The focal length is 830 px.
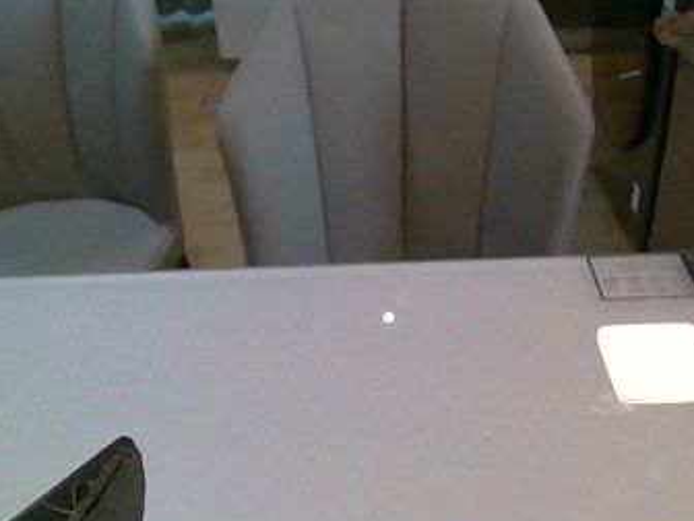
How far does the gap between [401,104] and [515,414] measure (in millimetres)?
520

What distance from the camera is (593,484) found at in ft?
1.851

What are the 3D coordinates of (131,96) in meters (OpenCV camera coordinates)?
(-0.345, -0.263, 1.362)

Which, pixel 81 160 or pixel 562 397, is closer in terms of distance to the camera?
pixel 562 397

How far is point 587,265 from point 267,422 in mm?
375

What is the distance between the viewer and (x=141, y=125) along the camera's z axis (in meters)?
1.380

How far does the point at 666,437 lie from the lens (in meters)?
0.599

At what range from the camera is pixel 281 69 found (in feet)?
3.342

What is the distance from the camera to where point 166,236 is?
1.430m

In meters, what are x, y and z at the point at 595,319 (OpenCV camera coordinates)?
(0.228, 0.054, 0.738)

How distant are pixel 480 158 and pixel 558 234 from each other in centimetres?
13.8

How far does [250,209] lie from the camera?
3.407 feet

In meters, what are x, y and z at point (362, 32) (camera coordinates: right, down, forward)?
(0.020, -0.280, 1.021)

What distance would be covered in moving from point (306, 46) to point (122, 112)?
47.9 cm

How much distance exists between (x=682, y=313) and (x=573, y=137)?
307mm

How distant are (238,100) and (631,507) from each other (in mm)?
674

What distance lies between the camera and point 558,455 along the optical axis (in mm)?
593

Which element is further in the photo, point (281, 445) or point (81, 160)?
point (81, 160)

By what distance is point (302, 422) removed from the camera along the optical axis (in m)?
0.644

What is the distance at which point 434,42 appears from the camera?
3.331 feet
